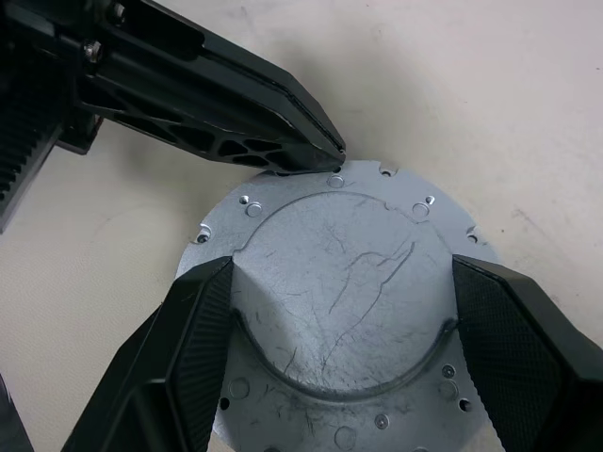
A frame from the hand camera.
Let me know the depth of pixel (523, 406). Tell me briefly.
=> Roughly 0.065 meters from the viewpoint.
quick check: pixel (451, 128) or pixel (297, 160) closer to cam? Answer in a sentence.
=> Pixel (297, 160) is closer to the camera.
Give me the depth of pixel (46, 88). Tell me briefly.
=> Close to 0.089 meters.
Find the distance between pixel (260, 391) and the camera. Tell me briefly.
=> Somewhere near 0.088 meters.
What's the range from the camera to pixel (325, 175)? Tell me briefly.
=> Looks like 0.112 meters.
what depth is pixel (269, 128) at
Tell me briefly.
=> Close to 0.100 meters.
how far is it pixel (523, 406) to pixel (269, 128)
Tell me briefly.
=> Approximately 0.083 meters.
